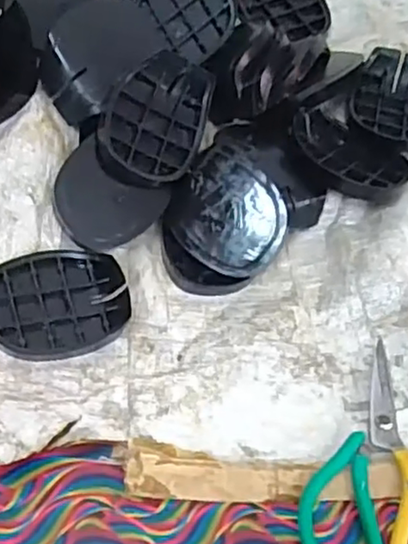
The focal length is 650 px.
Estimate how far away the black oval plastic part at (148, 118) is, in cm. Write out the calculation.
Edge pixels: (187, 59), (126, 172)
True size ≈ 11.0 cm
Size in pixels = sqrt((187 - 126)^2 + (172 - 59)^2) = 128 px
Depth = focal length * true size / size in pixels = 650 * 11.0 / 128 = 55.9 cm
